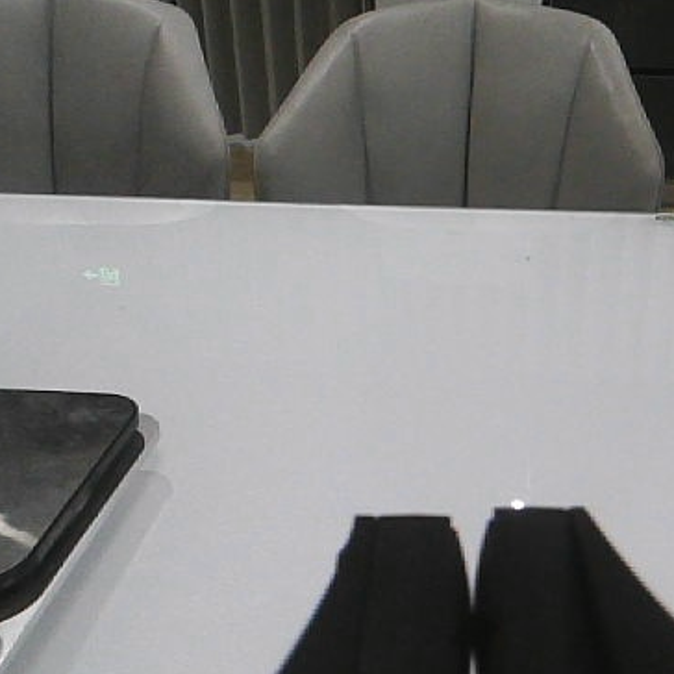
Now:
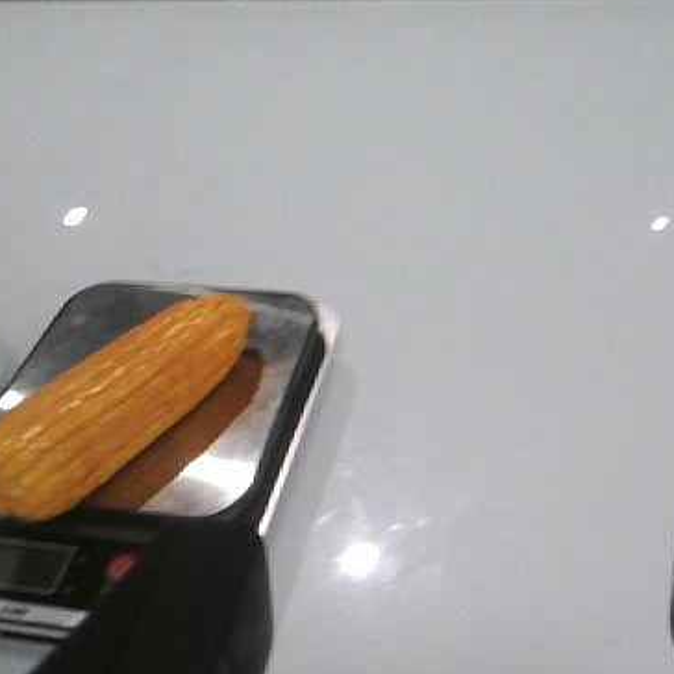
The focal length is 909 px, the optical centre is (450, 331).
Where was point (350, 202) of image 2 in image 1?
[191, 345]
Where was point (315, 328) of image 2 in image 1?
[132, 425]
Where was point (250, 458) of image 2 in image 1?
[38, 530]
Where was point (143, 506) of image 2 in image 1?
out of view
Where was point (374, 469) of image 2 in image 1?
[181, 563]
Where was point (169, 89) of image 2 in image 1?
[21, 257]
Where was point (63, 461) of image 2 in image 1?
out of view
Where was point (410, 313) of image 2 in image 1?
[239, 432]
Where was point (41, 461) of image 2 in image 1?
out of view
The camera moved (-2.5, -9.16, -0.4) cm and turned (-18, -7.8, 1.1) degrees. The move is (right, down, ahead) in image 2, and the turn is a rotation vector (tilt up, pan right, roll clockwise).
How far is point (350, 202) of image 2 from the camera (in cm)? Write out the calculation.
In image 1: (191, 345)
Lens distortion: small
Corrected for the turn = (191, 345) rotated by (18, 7.8, -1.1) degrees = (311, 59)
Parallax in y = 59 - 202 = -143 px
Pixels from centre = 59 - 331 = -272 px
Depth = (focal length × move down - pixels from centre × move ahead) / parallax = (909 × (-9.16) - (-272) × (-0.4)) / (-143) = (-8326.44 - 108.8) / (-143) = -8435.24 / (-143) = 59.0 cm
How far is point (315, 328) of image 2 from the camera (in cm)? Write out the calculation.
In image 1: (132, 425)
Lens distortion: small
Corrected for the turn = (132, 425) rotated by (18, 7.8, -1.1) degrees = (261, 142)
Parallax in y = 142 - 328 = -186 px
Pixels from centre = 142 - 331 = -189 px
Depth = (focal length × move down - pixels from centre × move ahead) / parallax = (909 × (-9.16) - (-189) × (-0.4)) / (-186) = (-8326.44 - 75.6) / (-186) = -8402.04 / (-186) = 45.2 cm
